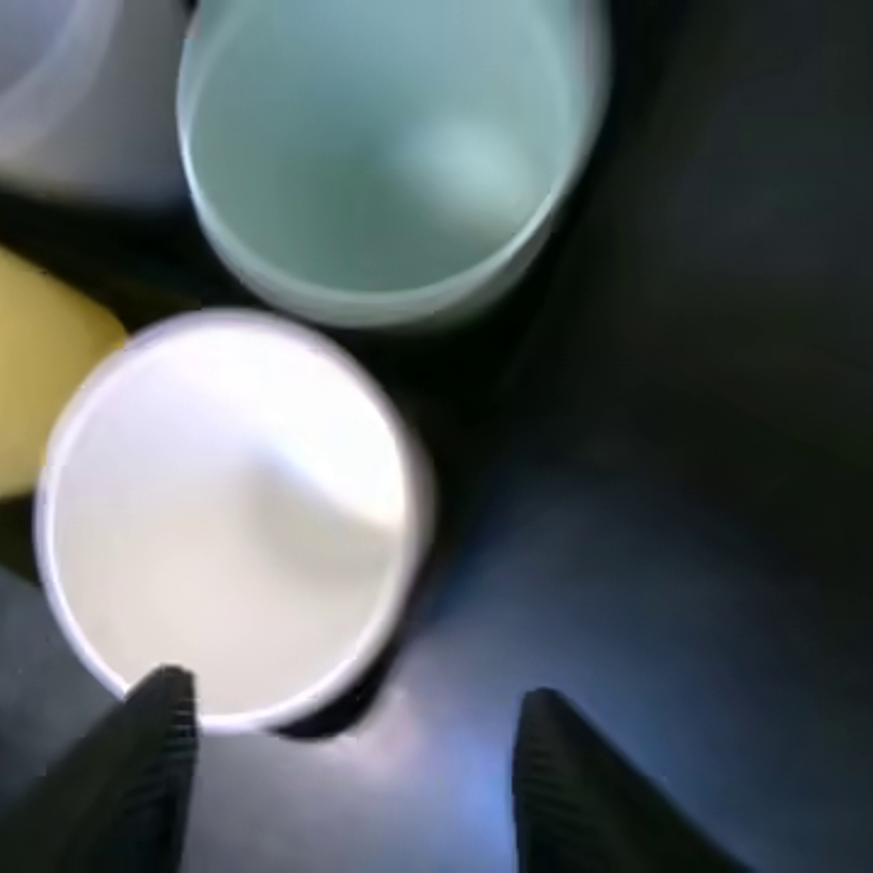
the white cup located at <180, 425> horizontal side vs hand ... left
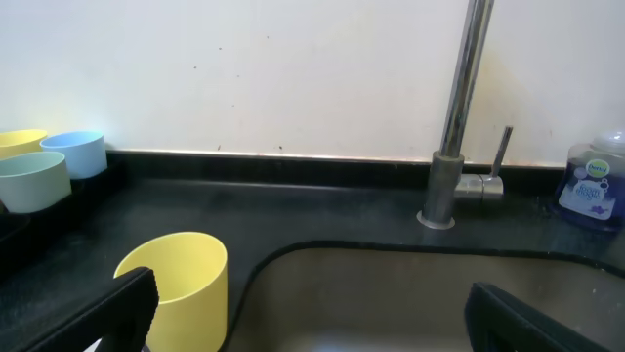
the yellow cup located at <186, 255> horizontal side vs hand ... left
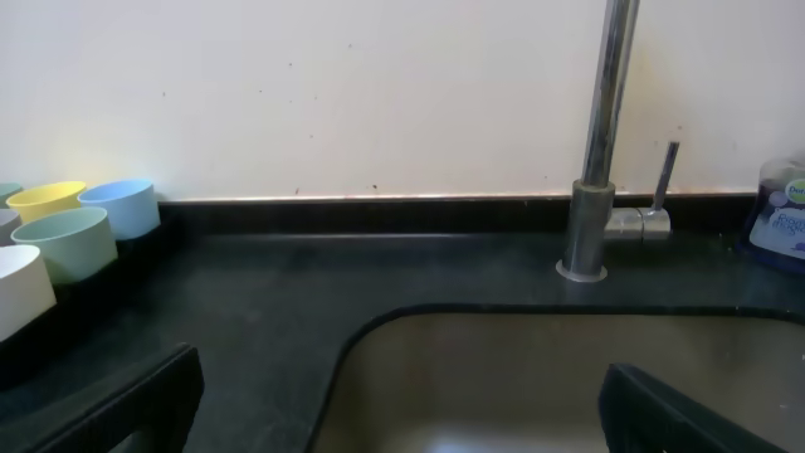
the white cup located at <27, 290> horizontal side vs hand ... left
